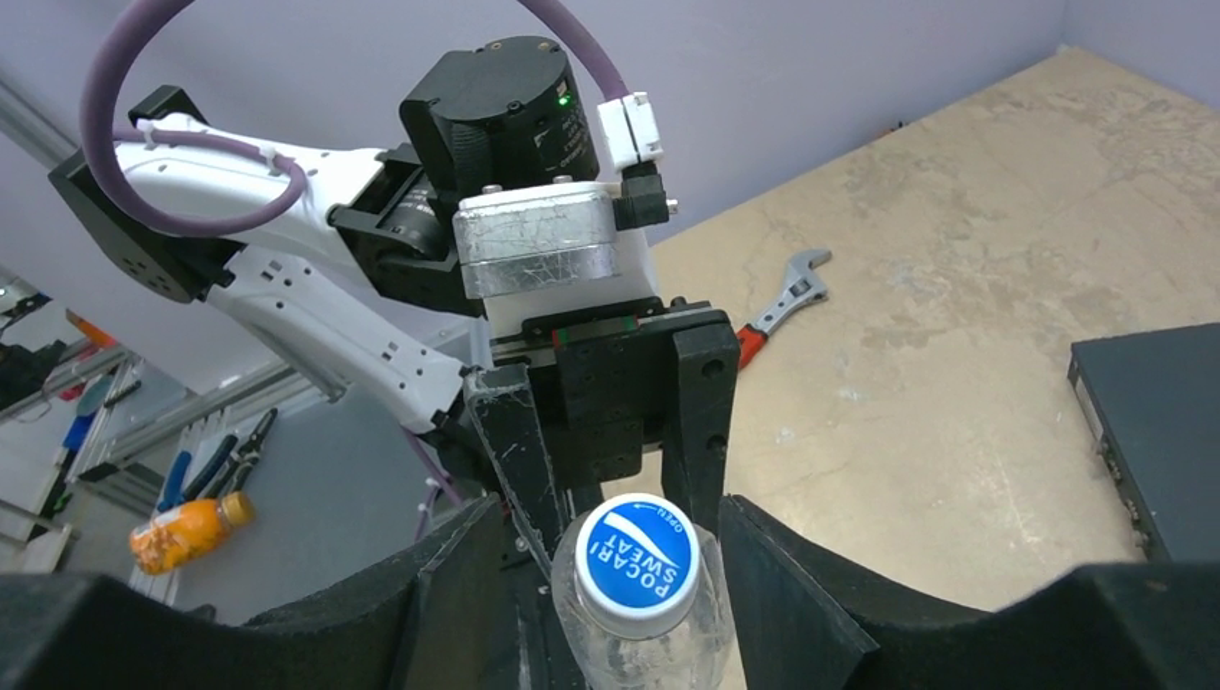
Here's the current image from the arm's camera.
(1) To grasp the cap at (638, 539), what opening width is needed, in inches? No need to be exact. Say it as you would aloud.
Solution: One inch
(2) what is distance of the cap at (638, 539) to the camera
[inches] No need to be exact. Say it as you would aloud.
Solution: Six inches
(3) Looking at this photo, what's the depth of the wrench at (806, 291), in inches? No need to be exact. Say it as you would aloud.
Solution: Twenty-six inches
